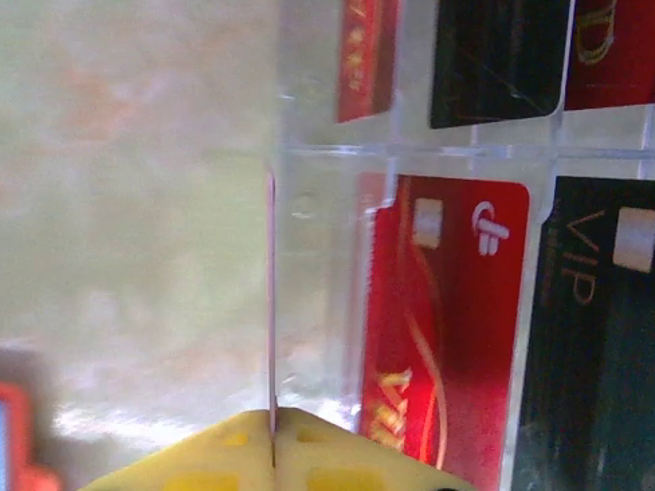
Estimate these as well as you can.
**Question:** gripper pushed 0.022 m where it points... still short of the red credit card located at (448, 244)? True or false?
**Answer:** true

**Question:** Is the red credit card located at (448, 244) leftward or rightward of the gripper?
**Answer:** right

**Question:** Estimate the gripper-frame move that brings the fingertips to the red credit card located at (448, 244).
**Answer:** right: 0.039 m; up: 0.021 m; forward: 0.034 m

